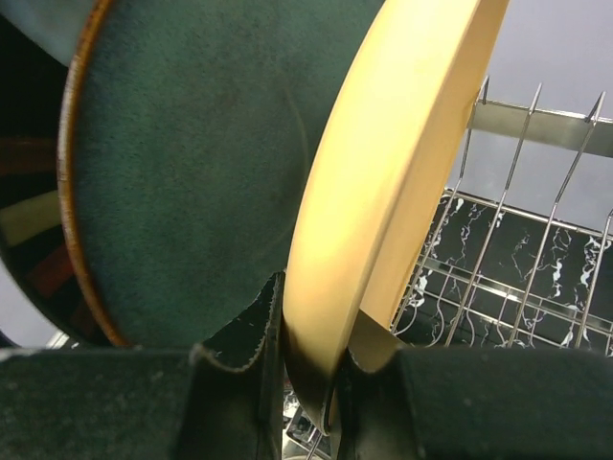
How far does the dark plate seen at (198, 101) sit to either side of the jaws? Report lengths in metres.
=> 0.037 m left
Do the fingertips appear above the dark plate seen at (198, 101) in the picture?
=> no
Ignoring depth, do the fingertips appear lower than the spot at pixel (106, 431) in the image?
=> no
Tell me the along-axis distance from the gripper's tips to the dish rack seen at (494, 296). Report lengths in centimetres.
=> 17.2 cm
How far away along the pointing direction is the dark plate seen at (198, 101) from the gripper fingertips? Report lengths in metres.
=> 0.038 m
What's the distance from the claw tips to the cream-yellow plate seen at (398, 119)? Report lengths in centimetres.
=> 9.0 cm
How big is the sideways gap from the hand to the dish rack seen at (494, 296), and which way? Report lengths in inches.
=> 9.7 in right
